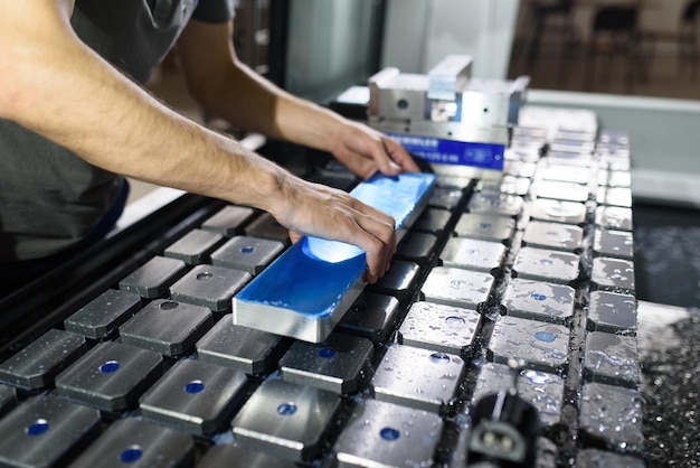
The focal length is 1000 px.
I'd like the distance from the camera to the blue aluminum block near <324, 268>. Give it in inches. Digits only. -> 46.8
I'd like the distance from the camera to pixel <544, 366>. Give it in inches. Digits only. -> 43.8
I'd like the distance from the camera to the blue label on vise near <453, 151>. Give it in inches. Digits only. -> 64.9
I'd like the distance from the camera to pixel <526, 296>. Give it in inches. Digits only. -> 48.9
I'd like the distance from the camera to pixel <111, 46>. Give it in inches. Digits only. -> 51.8
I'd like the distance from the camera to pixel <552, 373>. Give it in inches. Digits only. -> 43.8
